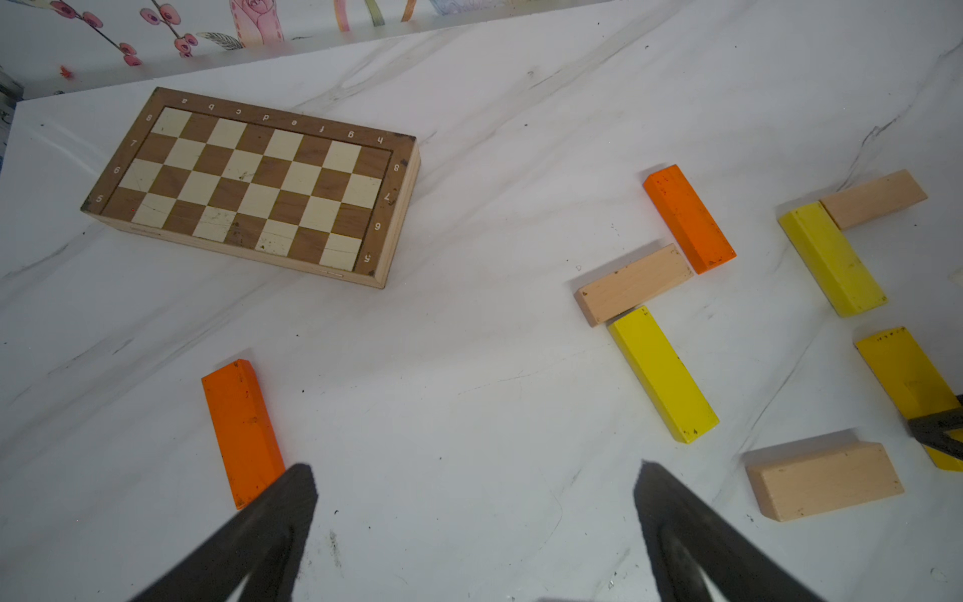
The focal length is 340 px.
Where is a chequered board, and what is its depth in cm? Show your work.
Position in the image: (225, 180)
Opposite edges: (129, 150), (391, 208)
Apparent span = sqrt((391 - 129)^2 + (208 - 150)^2) = 268 px
True span: about 22.5 cm
Depth = focal length * true span / apparent span = 340 * 22.5 / 268 = 28.5 cm
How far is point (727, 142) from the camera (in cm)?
31.8
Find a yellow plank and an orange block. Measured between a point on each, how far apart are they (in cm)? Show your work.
Yellow plank: at (673, 392), depth: about 23.8 cm
Orange block: at (703, 243), depth: about 27.2 cm
Difference across the image: about 11.2 cm
Depth difference = 27.2 - 23.8 = 3.4 cm
Straight-line distance = sqrt(difference across the image^2 + depth difference^2) = sqrt(11.2^2 + 3.4^2) = 11.7 cm
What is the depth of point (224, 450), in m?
0.226
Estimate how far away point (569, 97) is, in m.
0.334
